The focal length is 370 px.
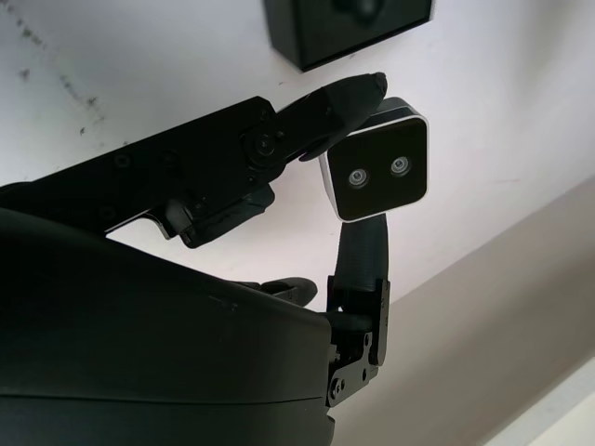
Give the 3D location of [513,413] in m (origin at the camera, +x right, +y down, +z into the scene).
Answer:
(0.386, 0.353, 0.670)

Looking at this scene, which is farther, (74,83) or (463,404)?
(463,404)

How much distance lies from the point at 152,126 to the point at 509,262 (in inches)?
34.80

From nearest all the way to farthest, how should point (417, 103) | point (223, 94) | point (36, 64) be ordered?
point (36, 64), point (223, 94), point (417, 103)

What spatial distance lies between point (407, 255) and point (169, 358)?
0.537 metres

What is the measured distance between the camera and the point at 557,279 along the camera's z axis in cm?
90.4

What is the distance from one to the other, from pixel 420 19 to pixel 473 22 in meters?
0.107

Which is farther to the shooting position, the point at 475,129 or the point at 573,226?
the point at 573,226

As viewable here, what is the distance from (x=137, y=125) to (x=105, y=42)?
0.155 feet

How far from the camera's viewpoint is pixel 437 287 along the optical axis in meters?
0.773

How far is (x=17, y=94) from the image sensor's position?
0.558ft

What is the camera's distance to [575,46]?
38.4cm

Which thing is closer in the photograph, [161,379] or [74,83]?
[161,379]

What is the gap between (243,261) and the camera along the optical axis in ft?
1.106

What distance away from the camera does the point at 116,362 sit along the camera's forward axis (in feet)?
0.176

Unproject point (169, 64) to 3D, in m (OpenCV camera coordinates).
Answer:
(-0.073, -0.086, 0.195)

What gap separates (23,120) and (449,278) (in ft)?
2.463

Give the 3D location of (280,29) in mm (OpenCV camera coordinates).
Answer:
(-13, -100, 187)

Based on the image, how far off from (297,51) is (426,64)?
152 millimetres

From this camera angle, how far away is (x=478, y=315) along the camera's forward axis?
86.3 centimetres

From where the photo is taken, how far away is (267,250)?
34.5 centimetres

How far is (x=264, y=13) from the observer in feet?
0.656

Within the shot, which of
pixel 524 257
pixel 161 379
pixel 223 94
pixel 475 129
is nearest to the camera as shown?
pixel 161 379
